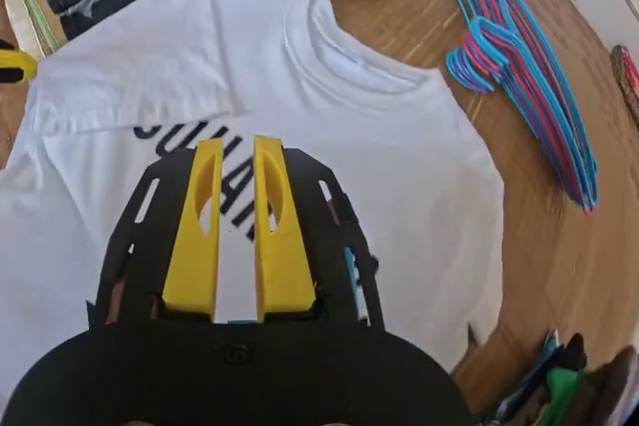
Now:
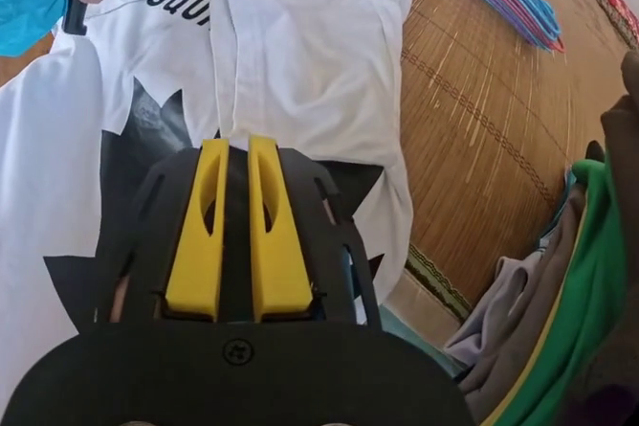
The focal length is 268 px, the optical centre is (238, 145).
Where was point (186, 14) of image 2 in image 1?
hidden
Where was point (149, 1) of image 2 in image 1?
[137, 131]
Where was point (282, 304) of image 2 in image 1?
on the gripper
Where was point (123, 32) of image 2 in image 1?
[103, 176]
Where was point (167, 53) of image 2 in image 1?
hidden
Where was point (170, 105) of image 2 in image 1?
hidden
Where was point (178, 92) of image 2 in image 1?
hidden
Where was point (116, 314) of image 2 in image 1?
on the gripper
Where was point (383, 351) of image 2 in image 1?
on the gripper
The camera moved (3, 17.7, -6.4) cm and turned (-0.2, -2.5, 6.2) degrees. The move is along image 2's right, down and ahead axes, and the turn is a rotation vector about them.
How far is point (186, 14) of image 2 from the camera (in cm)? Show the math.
Same point in image 1: hidden, so can't triangulate
Depth ≈ 28.6 cm
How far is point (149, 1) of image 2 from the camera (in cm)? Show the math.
Same point in image 1: (137, 131)
Lens distortion: too large to triangulate
Depth ≈ 30.4 cm
